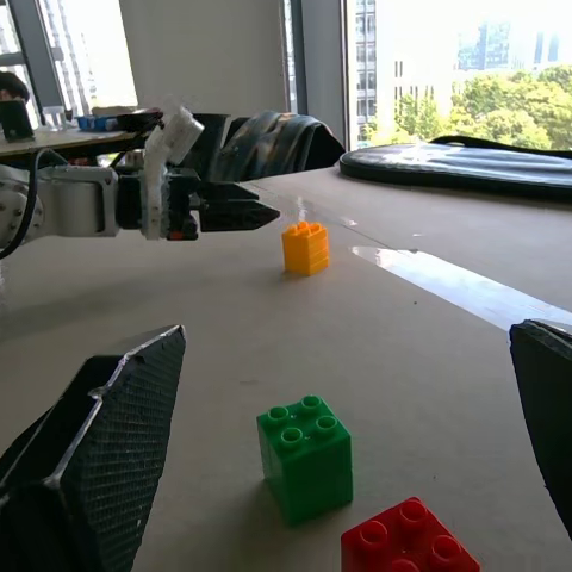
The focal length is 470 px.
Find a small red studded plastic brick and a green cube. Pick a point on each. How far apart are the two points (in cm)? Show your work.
Small red studded plastic brick: at (404, 539), depth ≈ 15.0 cm
Green cube: at (304, 440), depth ≈ 19.6 cm
Offset in the image plane ≈ 3.7 cm
Depth offset = 19.6 - 15.0 = 4.6 cm
Straight-line distance = √(offset in the image plane² + depth offset²) = √(3.7² + 4.6²) = 5.9 cm
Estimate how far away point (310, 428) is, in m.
0.20
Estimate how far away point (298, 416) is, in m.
0.21
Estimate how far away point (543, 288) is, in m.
0.37
